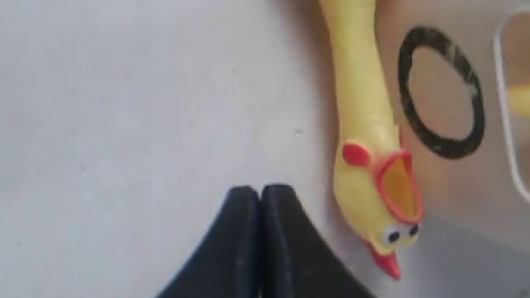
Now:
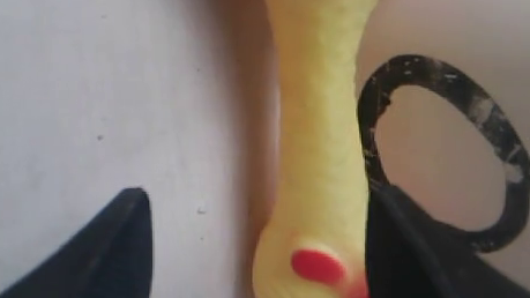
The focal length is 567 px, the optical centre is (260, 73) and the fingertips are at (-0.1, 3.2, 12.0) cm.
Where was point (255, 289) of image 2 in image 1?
[334, 188]
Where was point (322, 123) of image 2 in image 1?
[346, 62]
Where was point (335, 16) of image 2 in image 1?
out of view
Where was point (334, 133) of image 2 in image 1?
[352, 66]
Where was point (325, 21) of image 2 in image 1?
[340, 2]
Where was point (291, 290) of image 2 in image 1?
[346, 176]
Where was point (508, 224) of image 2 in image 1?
[478, 127]
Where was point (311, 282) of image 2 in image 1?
[354, 167]
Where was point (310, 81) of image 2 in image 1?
[337, 39]
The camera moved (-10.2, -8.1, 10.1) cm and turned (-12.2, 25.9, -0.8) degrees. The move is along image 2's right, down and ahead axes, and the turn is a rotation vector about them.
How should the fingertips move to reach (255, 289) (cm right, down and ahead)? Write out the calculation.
Match in image 1: (334, 188)
Lens distortion: small
Corrected for the turn = (334, 188) rotated by (12.2, -25.9, 0.8) degrees = (70, 65)
Disparity in y = 65 - 289 = -224 px
Pixels from centre = 65 - 73 = -8 px
Depth = (focal length * move down - pixels from centre * move ahead) / disparity = (567 * (-8.1) - (-8) * 10.1) / (-224) = (-4592.7 - (-80.8)) / (-224) = -4511.9 / (-224) = 20.1 cm
Right of the camera = (x - centre x) * depth / focal length = (255 - 260) * 20.1 / 567 = -0.2 cm
Down from the camera = (y - centre y) * depth / focal length = (289 - 73) * 20.1 / 567 = 7.7 cm
Offset = (right, down, depth) - fingertips = (-0.2, 7.7, 20.1) - (-0.1, 3.2, 12.0) = (-0.1, 4.5, 8.1) cm
Would closing now pinch that exact spot? no
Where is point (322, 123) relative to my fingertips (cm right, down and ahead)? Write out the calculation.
Match in image 1: (346, 62)
Lens distortion: small
Corrected for the turn = (346, 62) rotated by (12.2, -25.9, 0.8) degrees = (82, -67)
Disparity in x = 82 - 322 = -240 px
Pixels from centre = 82 - 260 = -178 px
Depth = (focal length * move right - pixels from centre * move ahead) / disparity = (567 * (-10.2) - (-178) * 10.1) / (-240) = (-5783.4 - (-1797.8)) / (-240) = -3985.6 / (-240) = 16.6 cm
Right of the camera = (x - centre x) * depth / focal length = (322 - 260) * 16.6 / 567 = 1.8 cm
Down from the camera = (y - centre y) * depth / focal length = (123 - 73) * 16.6 / 567 = 1.5 cm
Offset = (right, down, depth) - fingertips = (1.8, 1.5, 16.6) - (-0.1, 3.2, 12.0) = (1.9, -1.7, 4.6) cm
Would closing now pinch that exact spot? no
